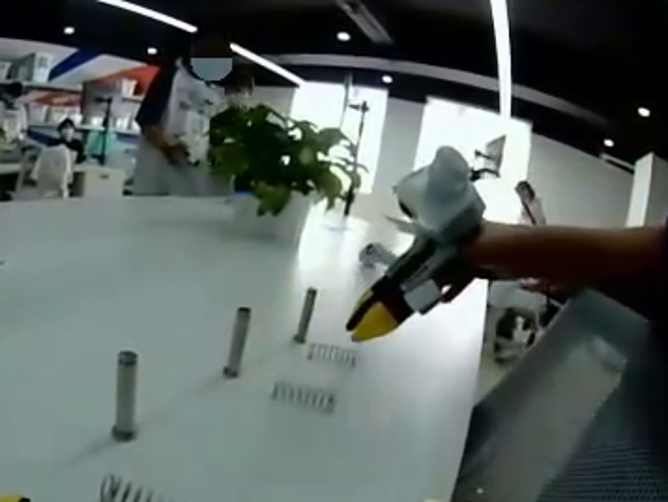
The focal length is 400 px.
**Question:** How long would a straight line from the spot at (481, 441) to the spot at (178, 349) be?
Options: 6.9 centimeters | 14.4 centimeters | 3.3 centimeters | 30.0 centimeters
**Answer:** 30.0 centimeters

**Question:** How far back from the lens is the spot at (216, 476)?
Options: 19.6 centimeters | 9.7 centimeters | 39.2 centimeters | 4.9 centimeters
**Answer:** 19.6 centimeters

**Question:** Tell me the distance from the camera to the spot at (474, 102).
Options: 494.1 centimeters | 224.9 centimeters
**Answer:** 494.1 centimeters

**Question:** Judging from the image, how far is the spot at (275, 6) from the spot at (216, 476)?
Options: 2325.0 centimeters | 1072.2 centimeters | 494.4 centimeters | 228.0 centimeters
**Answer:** 494.4 centimeters

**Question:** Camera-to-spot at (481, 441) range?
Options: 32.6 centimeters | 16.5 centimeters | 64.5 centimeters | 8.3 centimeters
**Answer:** 32.6 centimeters

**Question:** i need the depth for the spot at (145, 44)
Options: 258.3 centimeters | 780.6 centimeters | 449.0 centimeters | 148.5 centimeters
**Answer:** 449.0 centimeters

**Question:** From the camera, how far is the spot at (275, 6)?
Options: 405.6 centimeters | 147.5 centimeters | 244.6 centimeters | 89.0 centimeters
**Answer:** 405.6 centimeters

